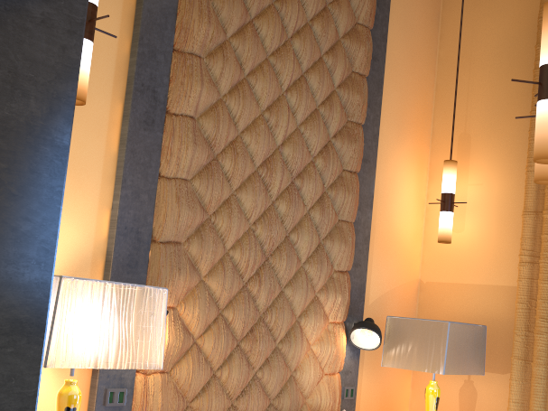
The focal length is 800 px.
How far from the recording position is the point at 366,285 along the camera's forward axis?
16.1 feet

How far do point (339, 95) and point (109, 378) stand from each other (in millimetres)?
2130

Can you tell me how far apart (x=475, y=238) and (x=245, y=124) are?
6.46 ft

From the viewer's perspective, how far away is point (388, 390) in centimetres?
508

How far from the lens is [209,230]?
12.4 feet

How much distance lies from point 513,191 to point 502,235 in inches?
11.1

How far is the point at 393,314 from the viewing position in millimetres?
5133

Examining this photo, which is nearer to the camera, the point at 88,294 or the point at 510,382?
the point at 88,294

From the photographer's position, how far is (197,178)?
3.75m

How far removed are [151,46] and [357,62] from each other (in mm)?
1545

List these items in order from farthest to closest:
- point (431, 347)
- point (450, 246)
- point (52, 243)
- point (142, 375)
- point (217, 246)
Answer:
1. point (450, 246)
2. point (431, 347)
3. point (217, 246)
4. point (142, 375)
5. point (52, 243)

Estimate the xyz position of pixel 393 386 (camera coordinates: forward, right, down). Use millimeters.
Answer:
(5121, 771, 1167)

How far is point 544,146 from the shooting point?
2.57 metres

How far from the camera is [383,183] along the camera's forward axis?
16.6ft

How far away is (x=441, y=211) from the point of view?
509 cm

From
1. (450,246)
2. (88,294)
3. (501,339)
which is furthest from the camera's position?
(450,246)

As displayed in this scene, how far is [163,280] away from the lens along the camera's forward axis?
3556mm

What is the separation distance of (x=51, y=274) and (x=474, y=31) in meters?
4.29

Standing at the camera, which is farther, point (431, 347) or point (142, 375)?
point (431, 347)

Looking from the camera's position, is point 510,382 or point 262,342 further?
point 510,382

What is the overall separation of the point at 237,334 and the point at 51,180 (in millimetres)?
2258

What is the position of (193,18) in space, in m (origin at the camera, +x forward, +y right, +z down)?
(3.72, -0.37, -0.86)

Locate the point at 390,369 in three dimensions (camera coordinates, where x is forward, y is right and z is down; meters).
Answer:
(5.10, 0.75, 1.06)
